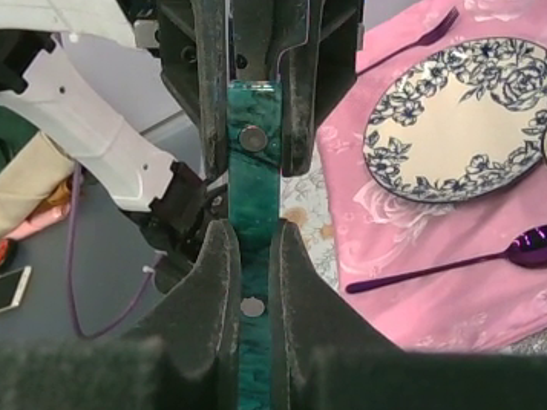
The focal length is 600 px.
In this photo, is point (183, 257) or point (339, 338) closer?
point (339, 338)

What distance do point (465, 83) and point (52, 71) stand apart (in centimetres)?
42.5

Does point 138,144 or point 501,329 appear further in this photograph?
point 138,144

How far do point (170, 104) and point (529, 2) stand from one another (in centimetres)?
55.5

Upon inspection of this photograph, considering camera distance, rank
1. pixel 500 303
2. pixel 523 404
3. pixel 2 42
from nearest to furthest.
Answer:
pixel 523 404, pixel 2 42, pixel 500 303

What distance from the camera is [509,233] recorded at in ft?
1.742

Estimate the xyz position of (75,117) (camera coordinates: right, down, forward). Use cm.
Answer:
(-18.1, -8.1, 54.4)

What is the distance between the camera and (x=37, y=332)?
87.1cm

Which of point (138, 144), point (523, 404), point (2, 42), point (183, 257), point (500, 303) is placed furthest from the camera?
point (183, 257)

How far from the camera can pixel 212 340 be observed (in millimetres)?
78

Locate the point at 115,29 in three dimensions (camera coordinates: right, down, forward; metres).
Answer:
(-0.094, -0.105, 0.350)

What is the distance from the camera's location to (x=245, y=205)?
13.4 centimetres

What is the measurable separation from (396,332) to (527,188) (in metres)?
0.174

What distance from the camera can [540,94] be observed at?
0.585 metres

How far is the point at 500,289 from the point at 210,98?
0.436 metres

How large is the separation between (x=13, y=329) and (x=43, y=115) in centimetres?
50.4

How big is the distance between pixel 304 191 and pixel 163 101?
362 millimetres

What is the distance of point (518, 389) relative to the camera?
34 mm

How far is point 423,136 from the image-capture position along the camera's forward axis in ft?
2.115

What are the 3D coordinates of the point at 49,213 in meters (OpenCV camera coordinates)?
(-0.383, 0.014, 1.026)

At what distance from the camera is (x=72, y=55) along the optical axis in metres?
0.890

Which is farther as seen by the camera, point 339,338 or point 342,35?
point 342,35

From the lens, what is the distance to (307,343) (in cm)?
7.7
